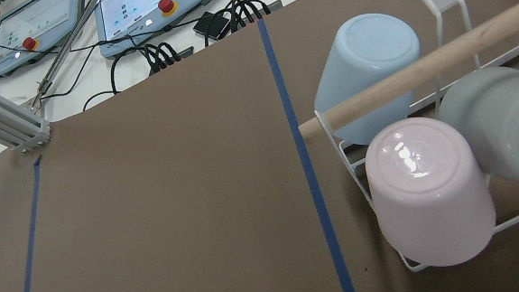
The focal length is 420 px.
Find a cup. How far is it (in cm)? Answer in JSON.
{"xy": [433, 206], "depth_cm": 22.3}
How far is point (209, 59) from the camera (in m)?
0.58
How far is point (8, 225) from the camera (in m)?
0.61
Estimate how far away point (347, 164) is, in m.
0.41
